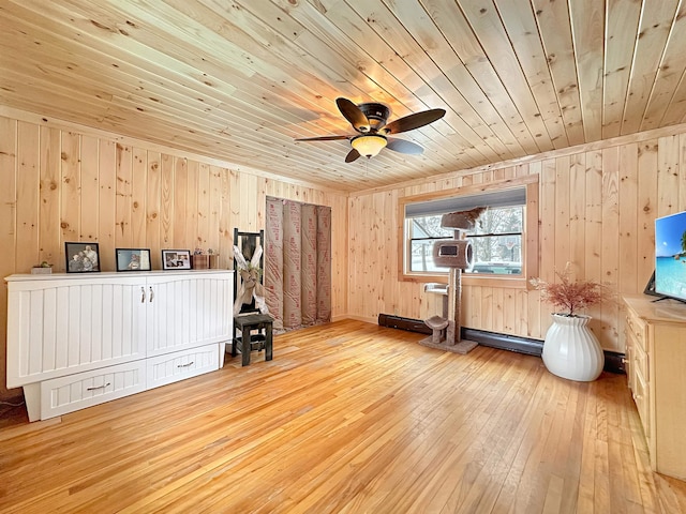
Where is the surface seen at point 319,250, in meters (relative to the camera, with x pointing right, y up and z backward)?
(-0.39, 0.12, -4.82)

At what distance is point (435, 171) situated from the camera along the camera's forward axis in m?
4.06

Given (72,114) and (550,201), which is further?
(550,201)

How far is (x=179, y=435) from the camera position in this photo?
1885 millimetres

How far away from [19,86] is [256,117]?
160cm

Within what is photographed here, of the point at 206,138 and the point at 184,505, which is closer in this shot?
the point at 184,505

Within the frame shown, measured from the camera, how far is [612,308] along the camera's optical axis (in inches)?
116

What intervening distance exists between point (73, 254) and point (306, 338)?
2.65 m

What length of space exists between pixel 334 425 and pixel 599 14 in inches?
109

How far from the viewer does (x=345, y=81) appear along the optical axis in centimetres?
194

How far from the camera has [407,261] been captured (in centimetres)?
463

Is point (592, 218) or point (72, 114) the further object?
point (592, 218)

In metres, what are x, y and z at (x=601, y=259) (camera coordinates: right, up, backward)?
(2.72, -0.03, -3.00)

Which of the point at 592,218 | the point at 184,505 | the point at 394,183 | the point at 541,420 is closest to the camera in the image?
the point at 184,505

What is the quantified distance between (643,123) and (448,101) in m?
1.94

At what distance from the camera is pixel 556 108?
2.31 metres

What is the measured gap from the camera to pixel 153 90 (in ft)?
6.77

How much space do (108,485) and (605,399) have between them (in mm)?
3455

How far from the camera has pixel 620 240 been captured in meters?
2.91

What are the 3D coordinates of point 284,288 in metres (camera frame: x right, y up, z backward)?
(-0.89, -0.48, -4.34)

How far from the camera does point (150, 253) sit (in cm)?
304

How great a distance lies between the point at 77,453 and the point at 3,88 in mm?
2551

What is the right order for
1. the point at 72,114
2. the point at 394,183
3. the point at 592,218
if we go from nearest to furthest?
the point at 72,114
the point at 592,218
the point at 394,183
